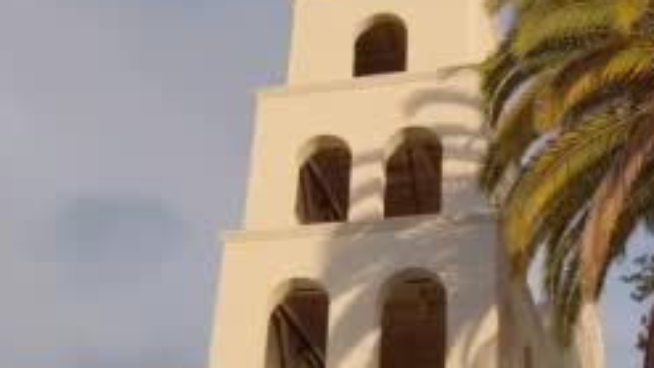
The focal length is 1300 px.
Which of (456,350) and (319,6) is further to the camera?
(319,6)

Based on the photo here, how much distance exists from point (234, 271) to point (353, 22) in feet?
15.9

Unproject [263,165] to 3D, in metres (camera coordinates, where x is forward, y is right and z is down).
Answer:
(19.75, -0.94, -0.27)

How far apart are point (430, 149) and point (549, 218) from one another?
5.63 m

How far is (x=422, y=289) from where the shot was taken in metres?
21.3

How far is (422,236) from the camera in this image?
1781 cm

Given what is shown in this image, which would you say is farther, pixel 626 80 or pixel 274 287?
pixel 274 287

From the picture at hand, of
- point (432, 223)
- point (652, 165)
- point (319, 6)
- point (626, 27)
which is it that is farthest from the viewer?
point (319, 6)

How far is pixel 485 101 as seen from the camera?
18.1 metres

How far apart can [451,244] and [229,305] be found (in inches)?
128

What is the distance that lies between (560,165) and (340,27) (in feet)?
24.0

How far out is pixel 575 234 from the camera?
16.3 m

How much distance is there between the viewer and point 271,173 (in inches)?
773

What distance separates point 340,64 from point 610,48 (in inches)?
296

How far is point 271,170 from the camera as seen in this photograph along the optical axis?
19669 mm

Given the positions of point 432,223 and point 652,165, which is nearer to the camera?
point 652,165

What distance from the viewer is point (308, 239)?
1851 cm

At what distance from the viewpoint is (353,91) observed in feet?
65.2

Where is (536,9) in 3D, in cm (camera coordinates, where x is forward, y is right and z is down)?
(1471, 237, -199)

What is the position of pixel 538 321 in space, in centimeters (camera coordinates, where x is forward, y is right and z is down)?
(2032, 334, 218)

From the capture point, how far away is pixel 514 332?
18.2m

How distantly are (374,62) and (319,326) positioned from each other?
459cm

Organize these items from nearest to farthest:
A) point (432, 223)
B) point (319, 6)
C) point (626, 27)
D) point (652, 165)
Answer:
1. point (626, 27)
2. point (652, 165)
3. point (432, 223)
4. point (319, 6)
